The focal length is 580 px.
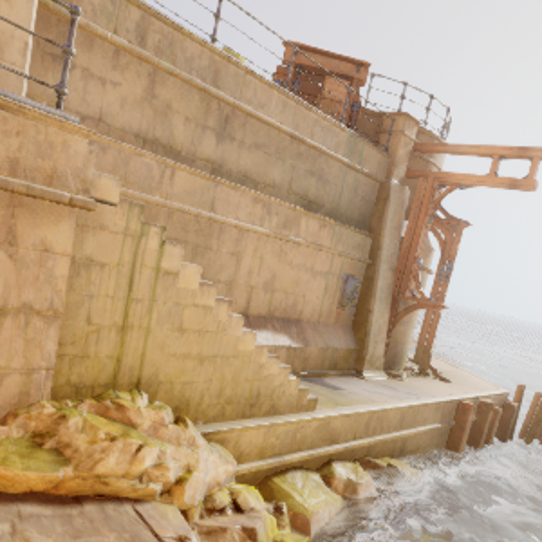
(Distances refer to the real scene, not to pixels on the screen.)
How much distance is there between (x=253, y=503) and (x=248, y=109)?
24.1 ft

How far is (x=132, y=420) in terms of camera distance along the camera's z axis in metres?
6.81

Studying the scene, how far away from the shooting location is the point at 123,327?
6.88 metres

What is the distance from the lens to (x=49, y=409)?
6.15 meters

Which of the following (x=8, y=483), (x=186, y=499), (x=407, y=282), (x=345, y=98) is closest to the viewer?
(x=8, y=483)

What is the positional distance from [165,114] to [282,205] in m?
3.36

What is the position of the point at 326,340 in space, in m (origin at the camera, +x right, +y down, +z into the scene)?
(1.40, 1.82, 14.55)

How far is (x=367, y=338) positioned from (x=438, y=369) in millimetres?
5967

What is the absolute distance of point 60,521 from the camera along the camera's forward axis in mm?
5585

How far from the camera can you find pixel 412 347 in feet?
145

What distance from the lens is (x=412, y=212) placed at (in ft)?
54.7

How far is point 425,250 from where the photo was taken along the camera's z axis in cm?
1768

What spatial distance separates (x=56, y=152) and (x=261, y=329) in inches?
292

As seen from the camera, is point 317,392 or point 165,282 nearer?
point 165,282

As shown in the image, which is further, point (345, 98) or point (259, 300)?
point (345, 98)

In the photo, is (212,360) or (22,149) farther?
(212,360)

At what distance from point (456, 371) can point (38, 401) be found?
18.5 m

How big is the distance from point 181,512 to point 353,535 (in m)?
4.46

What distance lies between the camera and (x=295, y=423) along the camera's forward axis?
31.6ft

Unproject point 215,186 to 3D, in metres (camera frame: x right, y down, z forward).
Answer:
(-1.03, -1.48, 11.30)

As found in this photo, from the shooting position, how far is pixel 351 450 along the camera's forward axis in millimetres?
11409

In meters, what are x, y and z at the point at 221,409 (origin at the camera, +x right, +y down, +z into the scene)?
(-0.74, 2.09, 8.43)

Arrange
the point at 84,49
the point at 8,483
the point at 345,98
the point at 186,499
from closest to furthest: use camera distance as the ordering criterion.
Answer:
the point at 8,483, the point at 186,499, the point at 84,49, the point at 345,98
